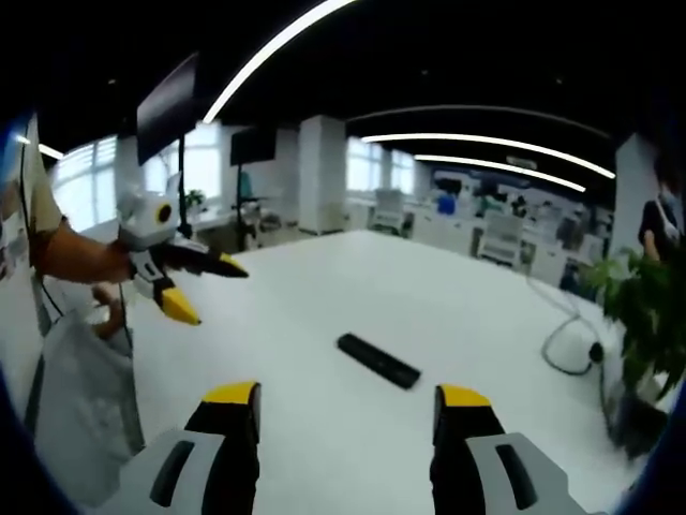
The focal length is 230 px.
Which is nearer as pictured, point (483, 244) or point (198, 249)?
point (198, 249)

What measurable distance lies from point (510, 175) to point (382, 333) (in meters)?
4.59

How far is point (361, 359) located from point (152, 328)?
1.448 ft

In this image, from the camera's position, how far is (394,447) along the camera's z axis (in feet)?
0.67

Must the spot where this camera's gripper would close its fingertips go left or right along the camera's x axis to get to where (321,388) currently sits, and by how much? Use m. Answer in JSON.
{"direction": "left", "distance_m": 0.044}

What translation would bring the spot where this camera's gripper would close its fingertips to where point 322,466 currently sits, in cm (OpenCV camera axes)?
(-3.5, 15.0, 5.3)

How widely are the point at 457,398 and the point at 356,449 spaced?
0.624 ft

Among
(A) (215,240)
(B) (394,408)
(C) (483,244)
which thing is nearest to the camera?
(B) (394,408)

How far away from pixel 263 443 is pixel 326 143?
182.46 inches

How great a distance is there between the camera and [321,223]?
4.30 metres

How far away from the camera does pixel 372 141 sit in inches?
180.04

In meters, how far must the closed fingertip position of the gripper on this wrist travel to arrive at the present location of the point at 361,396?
0.19

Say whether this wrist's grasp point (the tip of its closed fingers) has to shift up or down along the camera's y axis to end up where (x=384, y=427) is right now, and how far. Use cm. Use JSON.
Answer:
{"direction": "down", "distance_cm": 13.2}

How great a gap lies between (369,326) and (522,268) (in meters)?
2.57

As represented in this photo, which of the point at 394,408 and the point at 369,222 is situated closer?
the point at 394,408

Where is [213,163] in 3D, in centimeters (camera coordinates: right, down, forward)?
(-230.5, -198.3, 318.5)

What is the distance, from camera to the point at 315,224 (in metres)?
4.29

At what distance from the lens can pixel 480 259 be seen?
2407 millimetres

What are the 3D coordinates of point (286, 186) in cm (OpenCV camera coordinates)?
(-117.2, -182.7, 428.7)

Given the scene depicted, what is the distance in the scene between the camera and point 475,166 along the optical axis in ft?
12.43

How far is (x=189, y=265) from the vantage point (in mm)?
260

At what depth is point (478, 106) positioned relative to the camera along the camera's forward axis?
8.305ft

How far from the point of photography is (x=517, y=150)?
2994 millimetres

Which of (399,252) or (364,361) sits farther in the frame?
(399,252)

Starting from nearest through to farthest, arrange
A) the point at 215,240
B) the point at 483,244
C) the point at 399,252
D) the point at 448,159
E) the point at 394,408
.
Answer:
the point at 394,408 < the point at 399,252 < the point at 215,240 < the point at 483,244 < the point at 448,159

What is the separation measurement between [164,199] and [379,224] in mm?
3294

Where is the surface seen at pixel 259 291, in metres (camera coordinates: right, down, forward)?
(-0.215, 0.040, 0.552)
